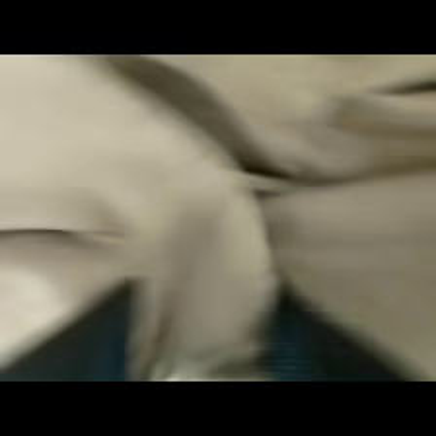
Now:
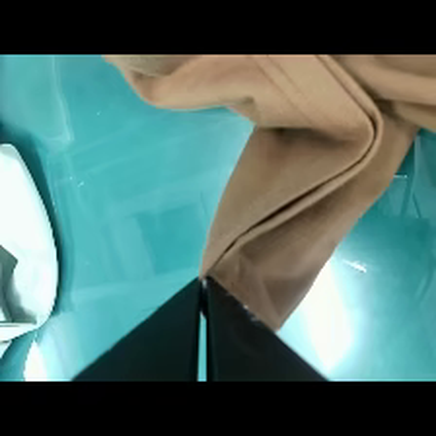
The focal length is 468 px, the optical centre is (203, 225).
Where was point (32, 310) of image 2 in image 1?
out of view
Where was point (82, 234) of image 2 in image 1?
out of view
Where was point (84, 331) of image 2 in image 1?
out of view
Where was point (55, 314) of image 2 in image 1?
out of view
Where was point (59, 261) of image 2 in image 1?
out of view
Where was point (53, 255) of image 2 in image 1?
out of view
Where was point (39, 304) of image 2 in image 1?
out of view
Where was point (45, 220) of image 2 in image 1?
out of view
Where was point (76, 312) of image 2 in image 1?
out of view
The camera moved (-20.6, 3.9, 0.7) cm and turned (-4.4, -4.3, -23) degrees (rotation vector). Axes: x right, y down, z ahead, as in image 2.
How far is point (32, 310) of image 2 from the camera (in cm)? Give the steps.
Match in image 1: out of view, so can't triangulate
Depth ~ 37.0 cm
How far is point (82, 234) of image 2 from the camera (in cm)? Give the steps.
Match in image 1: out of view, so can't triangulate
Depth ~ 35.4 cm
